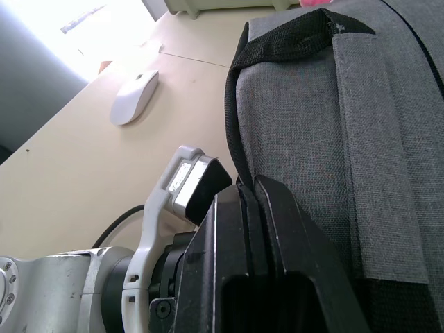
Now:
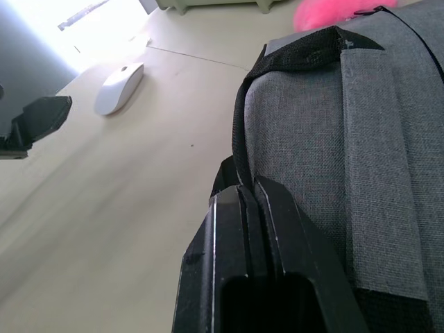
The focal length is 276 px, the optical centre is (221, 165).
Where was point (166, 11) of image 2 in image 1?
[177, 15]
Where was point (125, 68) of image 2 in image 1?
[140, 76]
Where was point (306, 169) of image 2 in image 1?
moved
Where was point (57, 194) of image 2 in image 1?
[76, 209]
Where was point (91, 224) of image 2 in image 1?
[114, 242]
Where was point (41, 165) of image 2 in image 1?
[57, 178]
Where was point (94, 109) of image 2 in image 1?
[108, 118]
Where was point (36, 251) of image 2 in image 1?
hidden
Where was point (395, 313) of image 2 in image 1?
on the gripper
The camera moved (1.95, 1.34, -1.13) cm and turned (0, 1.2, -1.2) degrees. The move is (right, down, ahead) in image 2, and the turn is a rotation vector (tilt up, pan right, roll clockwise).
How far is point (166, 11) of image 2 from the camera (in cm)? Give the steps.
Same point in image 1: (177, 15)
Lens distortion: small
Without the rotation = (177, 15) rotated by (0, -1.2, 1.2) degrees = (174, 14)
Parallax in x = 174 − 166 = 8 px, too small to triangulate
Depth by eye ≈ 59.0 cm
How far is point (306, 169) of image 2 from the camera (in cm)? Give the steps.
Same point in image 1: it moved, so can't triangulate
Depth by eye ≈ 10.4 cm
